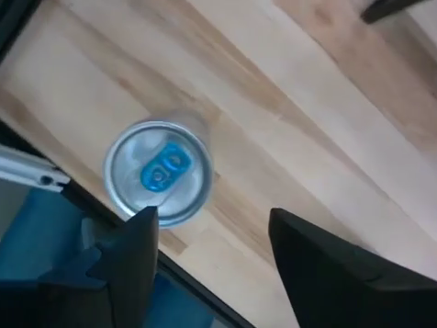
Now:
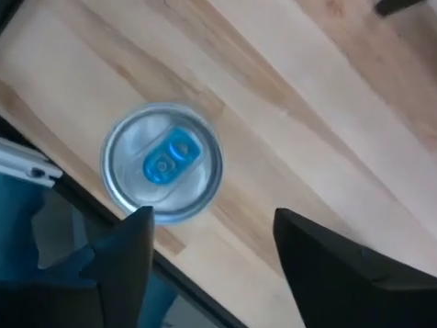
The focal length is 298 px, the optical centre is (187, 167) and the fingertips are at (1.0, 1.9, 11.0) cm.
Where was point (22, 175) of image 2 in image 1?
[32, 182]
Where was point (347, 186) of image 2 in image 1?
[342, 187]
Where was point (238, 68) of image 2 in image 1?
[232, 76]
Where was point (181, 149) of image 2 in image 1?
[174, 160]
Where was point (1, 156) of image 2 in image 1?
[11, 166]
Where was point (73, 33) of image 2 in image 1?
[76, 48]
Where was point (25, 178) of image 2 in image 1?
[35, 186]
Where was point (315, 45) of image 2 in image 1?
[306, 53]
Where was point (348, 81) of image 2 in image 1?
[338, 86]
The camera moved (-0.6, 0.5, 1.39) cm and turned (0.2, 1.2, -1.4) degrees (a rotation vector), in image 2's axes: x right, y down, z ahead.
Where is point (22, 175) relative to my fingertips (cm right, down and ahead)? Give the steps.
In image 1: (32, 182)
Lens distortion: small
Corrected for the turn = (32, 182) rotated by (-0.2, -1.2, 1.4) degrees = (24, 179)
Shift in y = 179 - 175 = 4 px, too small to triangulate
Estimated depth ≈ 25.2 cm
Right of the camera = (x - centre x) * depth / focal length = (22 - 187) * 25.2 / 298 = -14.0 cm
Down from the camera = (y - centre y) * depth / focal length = (175 - 167) * 25.2 / 298 = 0.7 cm
Offset = (right, down, depth) - fingertips = (-14.0, 0.7, 25.2) - (1.0, 1.9, 11.0) = (-15.0, -1.2, 14.2) cm
Between the fingers? no
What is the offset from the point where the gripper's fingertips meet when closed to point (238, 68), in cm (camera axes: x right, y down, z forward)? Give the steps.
In image 1: (232, 76)
Lens distortion: small
Corrected for the turn = (232, 76) rotated by (-0.2, -1.2, 1.4) degrees = (228, 78)
Shift in x = 228 - 238 = -10 px
Pixels from centre = 228 - 187 = 41 px
Depth = (focal length * move right - pixels from centre * move ahead) / shift = (298 * (-0.6) - 41 * 1.39) / (-10) = (-178.8 - 56.99) / (-10) = -235.79 / (-10) = 23.6 cm
Right of the camera = (x - centre x) * depth / focal length = (238 - 187) * 23.6 / 298 = 4.0 cm
Down from the camera = (y - centre y) * depth / focal length = (68 - 167) * 23.6 / 298 = -7.8 cm
Offset = (right, down, depth) - fingertips = (4.0, -7.8, 23.6) - (1.0, 1.9, 11.0) = (3.0, -9.7, 12.6) cm
Between the fingers? no
